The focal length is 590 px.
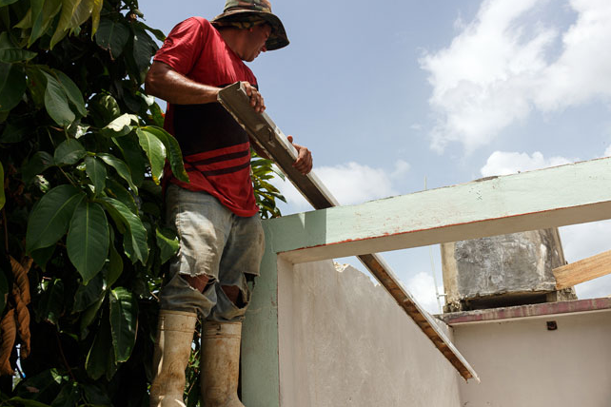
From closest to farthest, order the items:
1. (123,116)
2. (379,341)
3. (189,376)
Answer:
1. (123,116)
2. (189,376)
3. (379,341)

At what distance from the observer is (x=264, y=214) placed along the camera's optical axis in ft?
8.78

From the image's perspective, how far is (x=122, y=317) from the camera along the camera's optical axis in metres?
1.64

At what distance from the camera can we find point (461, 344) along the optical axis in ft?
21.8

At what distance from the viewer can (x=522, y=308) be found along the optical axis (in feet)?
20.5

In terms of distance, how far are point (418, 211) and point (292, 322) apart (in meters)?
0.69

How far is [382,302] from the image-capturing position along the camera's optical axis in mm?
3815

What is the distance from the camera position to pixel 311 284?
274 cm

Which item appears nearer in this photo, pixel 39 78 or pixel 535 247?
pixel 39 78

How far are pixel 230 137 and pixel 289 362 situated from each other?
88 cm

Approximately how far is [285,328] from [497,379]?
189 inches

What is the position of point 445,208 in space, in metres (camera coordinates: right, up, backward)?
(0.50, -0.02, -2.07)

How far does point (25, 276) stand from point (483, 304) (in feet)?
21.3

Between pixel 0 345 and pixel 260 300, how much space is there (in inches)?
36.3

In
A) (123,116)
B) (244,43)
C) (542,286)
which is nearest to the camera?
(123,116)

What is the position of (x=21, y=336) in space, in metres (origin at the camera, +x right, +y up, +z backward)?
(-0.75, -0.35, -1.58)

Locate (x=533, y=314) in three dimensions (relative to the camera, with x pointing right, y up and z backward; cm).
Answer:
(243, -118, -620)

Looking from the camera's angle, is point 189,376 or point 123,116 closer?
point 123,116

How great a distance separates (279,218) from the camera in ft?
7.58

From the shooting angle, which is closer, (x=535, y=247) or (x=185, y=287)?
(x=185, y=287)

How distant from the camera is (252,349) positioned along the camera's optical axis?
2172 millimetres

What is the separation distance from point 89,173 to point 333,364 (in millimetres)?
1888

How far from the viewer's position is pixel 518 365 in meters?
6.30
